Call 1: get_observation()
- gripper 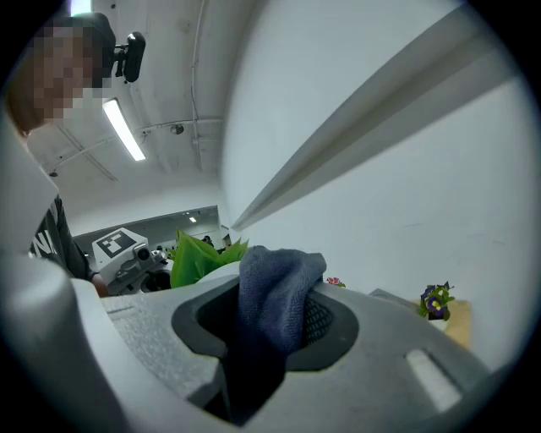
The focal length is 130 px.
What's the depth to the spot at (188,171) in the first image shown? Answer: Approximately 2.99 metres
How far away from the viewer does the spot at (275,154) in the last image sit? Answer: Approximately 0.68 metres
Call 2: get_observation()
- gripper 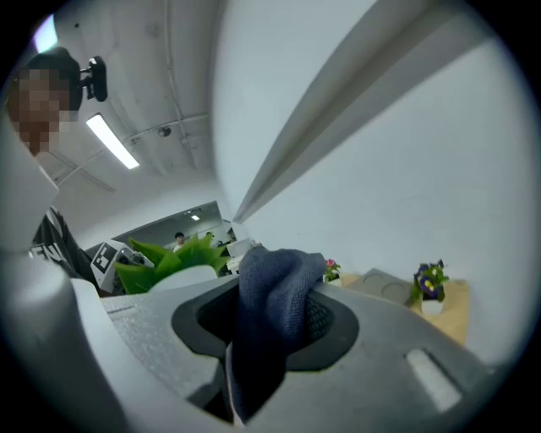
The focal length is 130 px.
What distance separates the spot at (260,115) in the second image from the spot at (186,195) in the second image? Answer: Approximately 3.10 metres
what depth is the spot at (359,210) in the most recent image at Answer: Approximately 0.46 metres
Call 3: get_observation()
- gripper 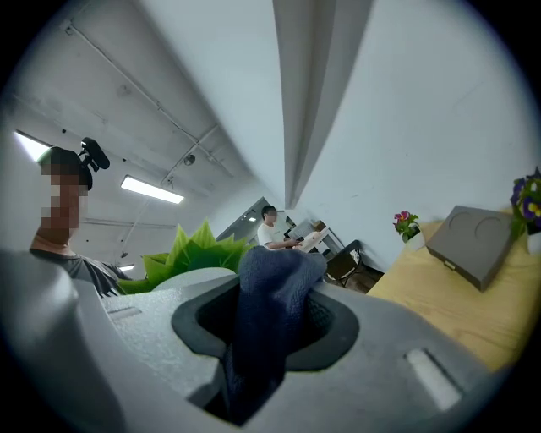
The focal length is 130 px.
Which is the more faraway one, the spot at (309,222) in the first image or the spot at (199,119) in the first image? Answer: The spot at (199,119) in the first image
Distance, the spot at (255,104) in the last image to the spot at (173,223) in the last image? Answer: Approximately 4.31 metres
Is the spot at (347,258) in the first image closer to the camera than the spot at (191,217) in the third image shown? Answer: Yes
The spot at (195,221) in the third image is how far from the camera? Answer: Approximately 3.53 metres
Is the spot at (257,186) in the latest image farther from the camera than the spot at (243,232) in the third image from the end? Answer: Yes
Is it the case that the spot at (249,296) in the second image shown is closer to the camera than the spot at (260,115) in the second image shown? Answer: Yes
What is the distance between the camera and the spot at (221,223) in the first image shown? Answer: Approximately 3.09 metres
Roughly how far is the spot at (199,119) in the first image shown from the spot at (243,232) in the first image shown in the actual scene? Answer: Approximately 2.19 metres
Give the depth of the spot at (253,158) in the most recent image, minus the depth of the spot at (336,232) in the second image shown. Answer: 1.07 metres
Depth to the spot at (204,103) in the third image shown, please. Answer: Approximately 1.30 metres
